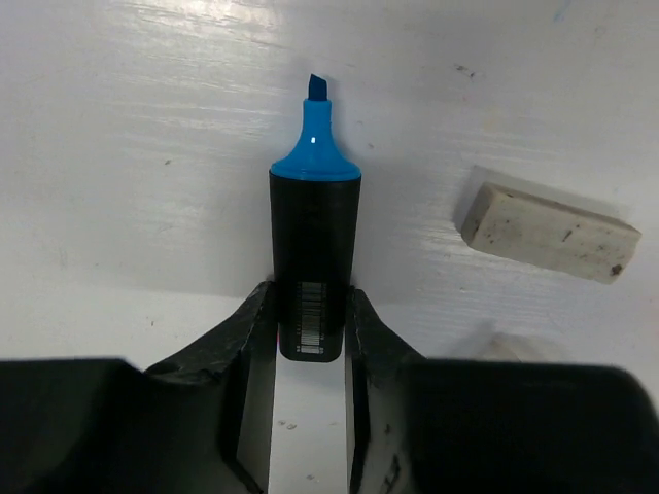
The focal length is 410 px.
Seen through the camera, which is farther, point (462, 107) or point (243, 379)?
point (462, 107)

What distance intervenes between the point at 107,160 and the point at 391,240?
0.096 metres

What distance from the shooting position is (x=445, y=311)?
0.507 ft

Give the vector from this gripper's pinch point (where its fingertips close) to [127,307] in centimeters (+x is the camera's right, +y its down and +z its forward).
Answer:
(-7.1, 0.5, 0.4)

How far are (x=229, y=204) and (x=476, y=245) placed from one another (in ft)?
0.272

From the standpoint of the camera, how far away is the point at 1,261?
0.475 feet

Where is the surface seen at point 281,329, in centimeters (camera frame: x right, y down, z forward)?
(-1.7, 2.8, 14.6)

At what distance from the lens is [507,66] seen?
0.378 feet

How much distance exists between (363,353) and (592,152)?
10.1 cm

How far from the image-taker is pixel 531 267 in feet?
0.477

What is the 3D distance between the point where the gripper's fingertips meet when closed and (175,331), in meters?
0.058

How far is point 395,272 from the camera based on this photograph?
0.147 metres

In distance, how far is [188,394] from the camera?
51 millimetres

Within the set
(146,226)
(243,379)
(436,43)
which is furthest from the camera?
(146,226)

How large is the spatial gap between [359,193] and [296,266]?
3.1cm

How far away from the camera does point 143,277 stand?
0.148 m

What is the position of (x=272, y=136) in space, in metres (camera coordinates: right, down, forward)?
(-0.018, -0.035, 0.124)

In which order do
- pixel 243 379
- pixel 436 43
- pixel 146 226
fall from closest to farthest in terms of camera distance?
pixel 243 379
pixel 436 43
pixel 146 226

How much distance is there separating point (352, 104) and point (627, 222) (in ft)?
0.338

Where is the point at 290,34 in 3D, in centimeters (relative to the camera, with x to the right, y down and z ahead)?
(-1.1, -6.0, 11.1)

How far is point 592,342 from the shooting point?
0.162 meters

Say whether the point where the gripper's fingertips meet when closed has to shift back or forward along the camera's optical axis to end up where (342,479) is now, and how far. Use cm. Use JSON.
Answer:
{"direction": "forward", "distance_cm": 5.3}

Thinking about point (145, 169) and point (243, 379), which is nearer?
point (243, 379)

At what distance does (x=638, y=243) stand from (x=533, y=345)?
0.053 m

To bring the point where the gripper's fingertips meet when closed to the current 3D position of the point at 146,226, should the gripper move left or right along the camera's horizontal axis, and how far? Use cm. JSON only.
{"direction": "left", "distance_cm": 5.7}

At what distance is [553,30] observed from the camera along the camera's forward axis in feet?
0.364
